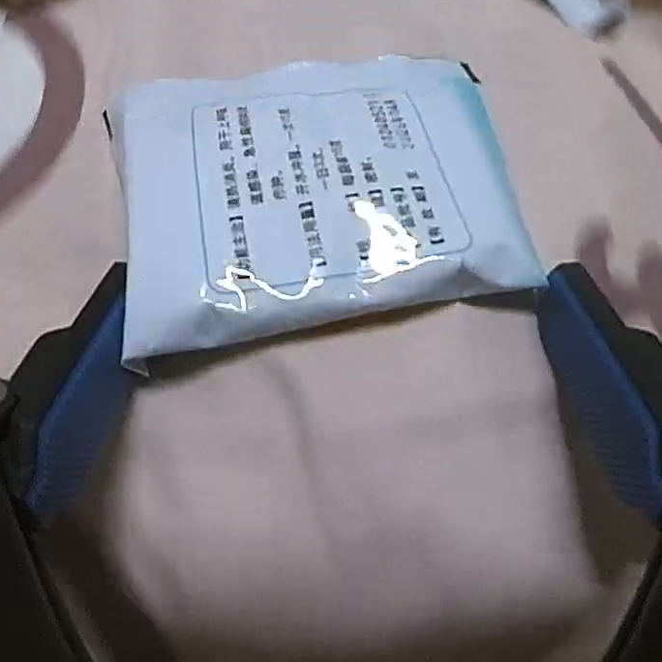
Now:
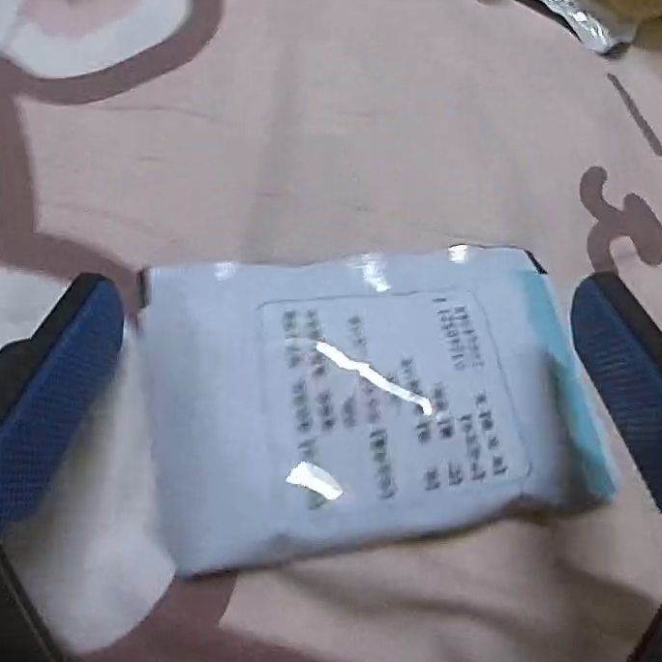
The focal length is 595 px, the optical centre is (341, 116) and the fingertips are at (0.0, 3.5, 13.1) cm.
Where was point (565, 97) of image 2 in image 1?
[549, 114]
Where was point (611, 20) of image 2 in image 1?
out of view
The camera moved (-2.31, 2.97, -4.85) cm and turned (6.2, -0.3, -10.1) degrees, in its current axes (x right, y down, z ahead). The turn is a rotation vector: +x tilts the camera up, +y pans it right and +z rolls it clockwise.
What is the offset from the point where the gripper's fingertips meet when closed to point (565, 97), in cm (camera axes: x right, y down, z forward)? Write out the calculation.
In image 1: (549, 114)
Lens distortion: small
Without the rotation = (549, 114) rotated by (-6.2, 0.3, 10.1) degrees = (546, 216)
Disparity in y = 216 - 97 = 119 px
Pixels from centre = 216 - 116 = 100 px
Depth = (focal length * move down - pixels from centre * move ahead) / disparity = (595 * 2.97 - 100 * (-4.85)) / 119 = (1767.15 - (-485)) / 119 = 2252.15 / 119 = 18.9 cm
Right of the camera ~ 7.5 cm
Down from the camera ~ -0.6 cm
From the fingertips = (right, down, depth) - fingertips = (7.5, -0.6, 18.9) - (0.0, 3.5, 13.1) = (7.5, -4.1, 5.8) cm
If I closed now, would that point be between the fingertips? no
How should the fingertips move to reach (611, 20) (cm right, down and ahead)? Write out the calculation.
In image 1: out of view, so can't triangulate
Depth ~ 21.6 cm
Right of the camera ~ 10.7 cm
Down from the camera ~ -3.8 cm
From the fingertips = (right, down, depth) - fingertips = (10.7, -3.8, 21.6) - (0.0, 3.5, 13.1) = (10.7, -7.3, 8.5) cm
If I closed now, would that point be between the fingertips? no
